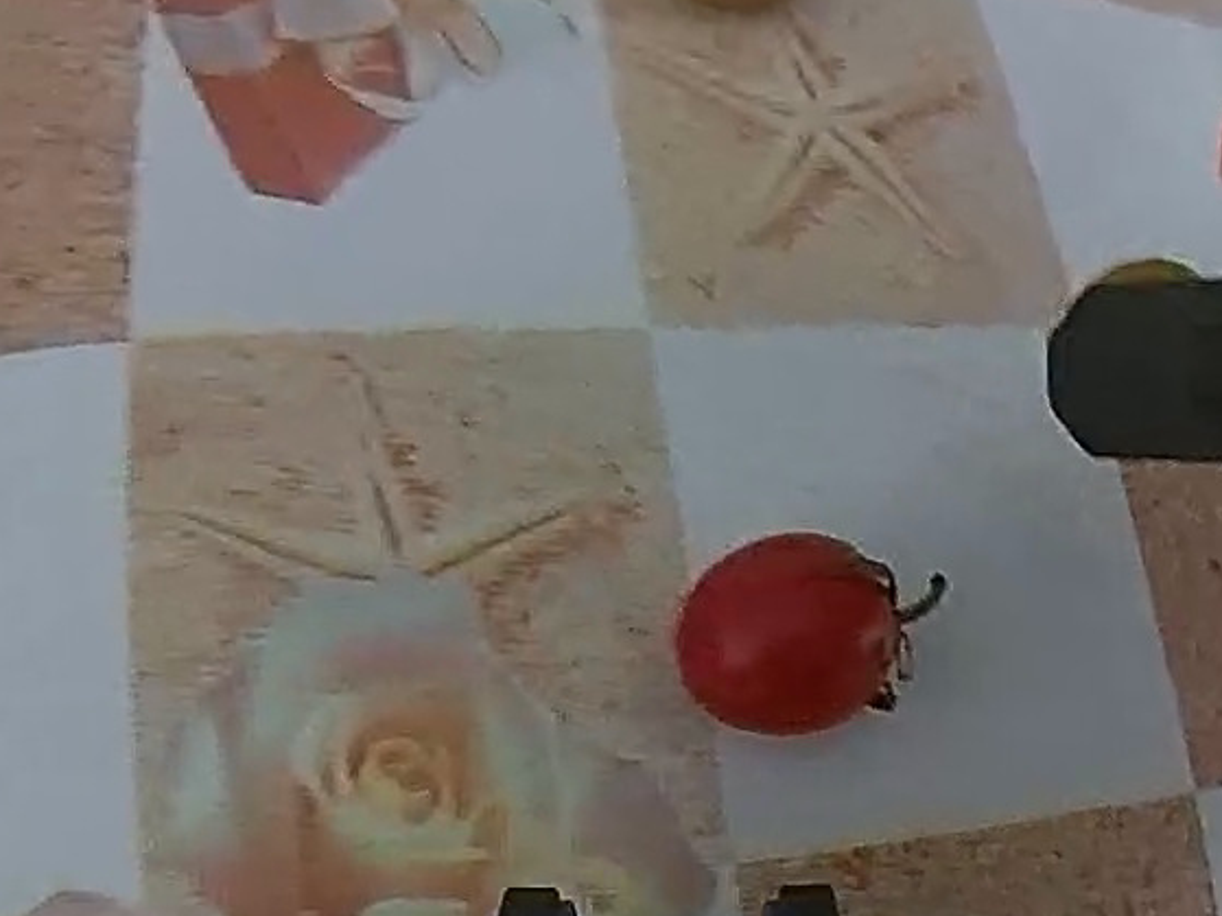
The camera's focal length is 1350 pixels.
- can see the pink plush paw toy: 0.
